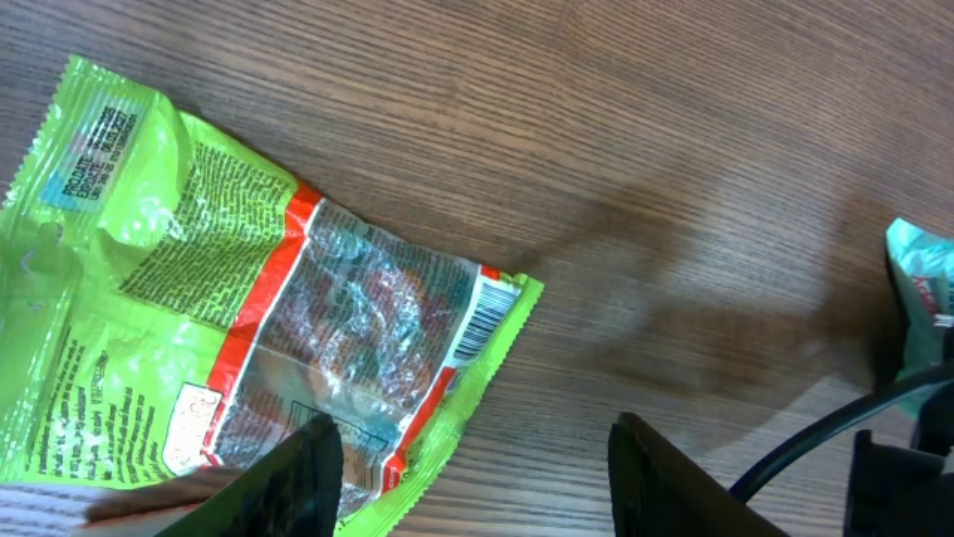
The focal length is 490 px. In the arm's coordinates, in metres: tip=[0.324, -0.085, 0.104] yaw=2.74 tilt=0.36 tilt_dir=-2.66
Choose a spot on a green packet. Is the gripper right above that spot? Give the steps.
Green packet: pixel (219, 312)
Where the gripper would land: (421, 319)
Gap right in the image ≈ -0.068 m
Gap up in the image ≈ 0.006 m
Image right, in the arm's axes = (cos(yaw), sin(yaw)) = (cos(2.74), sin(2.74)) = (-0.920, 0.391)
Image up, in the arm's axes = (-sin(yaw), cos(yaw)) = (-0.391, -0.920)
Move = gap right × image right + gap up × image up = -0.068 × (-0.920, 0.391) + 0.006 × (-0.391, -0.920) = (0.060, -0.032) m
Goal = tip + move = (0.324, -0.085) + (0.060, -0.032) = (0.384, -0.117) m
Length of the move = √(0.060² + (-0.032)²) = 0.068 m
Lined up (within 0.02 m)? 0.068 ≥ 0.02, so no
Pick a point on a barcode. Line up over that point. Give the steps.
Barcode: pixel (495, 300)
Where the gripper would land: (421, 319)
Gap right in the image ≈ 0.031 m
Gap up in the image ≈ 0.004 m
Image right, in the arm's axes = (cos(yaw), sin(yaw)) = (cos(2.74), sin(2.74)) = (-0.920, 0.391)
Image up, in the arm's axes = (-sin(yaw), cos(yaw)) = (-0.391, -0.920)
Move = gap right × image right + gap up × image up = 0.031 × (-0.920, 0.391) + 0.004 × (-0.391, -0.920) = (-0.030, 0.008) m
Goal = tip + move = (0.324, -0.085) + (-0.030, 0.008) = (0.294, -0.077) m
Length of the move = √((-0.030)² + 0.008²) = 0.031 m
Lined up before moving (within 0.02 m)? 0.031 ≥ 0.02, so no
